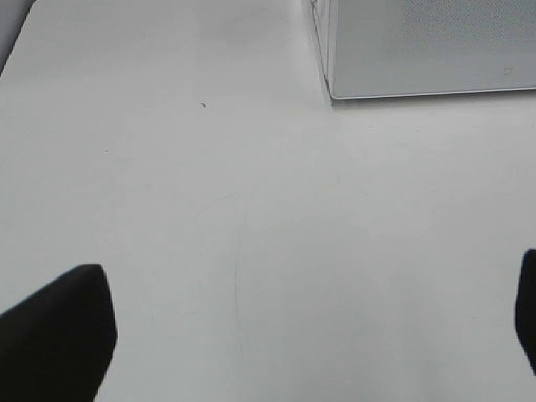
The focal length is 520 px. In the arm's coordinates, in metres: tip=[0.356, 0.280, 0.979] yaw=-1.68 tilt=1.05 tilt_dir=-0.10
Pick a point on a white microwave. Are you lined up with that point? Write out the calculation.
White microwave: at (489, 27)
Going straight down, the gripper lands: below the picture
Offset right in the picture ≈ 0.160 m
Offset up in the picture ≈ 0.369 m
Picture right, in the arm's axes = (cos(yaw), sin(yaw)) = (cos(-1.68), sin(-1.68)) = (-0.109, -0.994)
Picture up, in the arm's axes = (-sin(yaw), cos(yaw)) = (0.994, -0.109)
Move = offset right * picture right + offset up * picture up = 0.160 * (-0.109, -0.994) + 0.369 * (0.994, -0.109) = (0.349, -0.199) m
Target = tip + move = (0.356, 0.280) + (0.349, -0.199) = (0.705, 0.081) m
Distance to move = sqrt(0.349^2 + (-0.199)^2) = 0.402 m
Lined up (within 0.02 m)? 0.402 >= 0.02, so no
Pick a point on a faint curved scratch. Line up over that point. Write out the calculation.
Faint curved scratch: at (236, 300)
Going straight down, the gripper lands: below the picture
Offset right in the picture ≈ -0.058 m
Offset up in the picture ≈ 0.138 m
Picture right, in the arm's axes = (cos(yaw), sin(yaw)) = (cos(-1.68), sin(-1.68)) = (-0.109, -0.994)
Picture up, in the arm's axes = (-sin(yaw), cos(yaw)) = (0.994, -0.109)
Move = offset right * picture right + offset up * picture up = -0.058 * (-0.109, -0.994) + 0.138 * (0.994, -0.109) = (0.143, 0.043) m
Target = tip + move = (0.356, 0.280) + (0.143, 0.043) = (0.499, 0.323) m
Distance to move = sqrt(0.143^2 + 0.043^2) = 0.149 m
Already lined up (within 0.02 m)? 0.149 >= 0.02, so no
